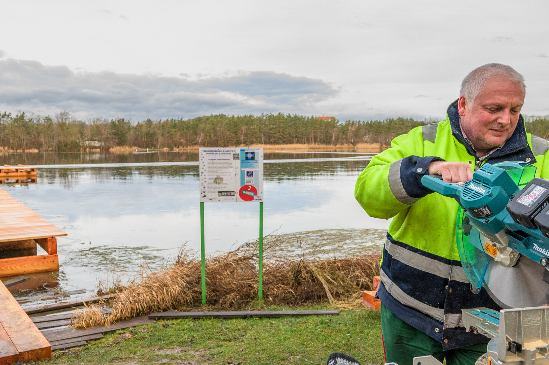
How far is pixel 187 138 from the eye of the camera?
47984mm

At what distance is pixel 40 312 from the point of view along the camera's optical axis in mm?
5913

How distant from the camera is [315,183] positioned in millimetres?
19473

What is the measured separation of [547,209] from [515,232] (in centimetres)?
18

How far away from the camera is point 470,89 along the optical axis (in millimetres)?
2242

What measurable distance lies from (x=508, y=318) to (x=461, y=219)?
1.05 ft

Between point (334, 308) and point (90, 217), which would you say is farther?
point (90, 217)

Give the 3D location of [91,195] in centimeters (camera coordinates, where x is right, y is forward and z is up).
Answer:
(-624, 1739, -50)

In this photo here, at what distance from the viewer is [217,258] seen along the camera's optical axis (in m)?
7.04

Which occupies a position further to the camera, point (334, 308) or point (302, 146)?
point (302, 146)

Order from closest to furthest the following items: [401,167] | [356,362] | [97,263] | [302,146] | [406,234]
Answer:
[356,362] < [401,167] < [406,234] < [97,263] < [302,146]

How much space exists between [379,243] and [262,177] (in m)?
4.49

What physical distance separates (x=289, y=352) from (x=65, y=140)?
52969 millimetres

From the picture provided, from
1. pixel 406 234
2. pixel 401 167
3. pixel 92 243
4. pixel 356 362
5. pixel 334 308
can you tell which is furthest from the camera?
pixel 92 243

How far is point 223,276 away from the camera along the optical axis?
6640mm

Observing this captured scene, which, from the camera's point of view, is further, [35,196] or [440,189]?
[35,196]

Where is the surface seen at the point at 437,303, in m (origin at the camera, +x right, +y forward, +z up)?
(0.67, 2.24, -0.52)

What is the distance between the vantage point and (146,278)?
21.0ft

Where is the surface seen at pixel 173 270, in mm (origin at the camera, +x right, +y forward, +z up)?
(-1285, 6497, -1123)

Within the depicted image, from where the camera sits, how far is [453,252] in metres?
2.20

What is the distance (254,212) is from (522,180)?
13193mm

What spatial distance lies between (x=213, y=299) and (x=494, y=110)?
4.90 meters

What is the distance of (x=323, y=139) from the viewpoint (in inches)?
1716
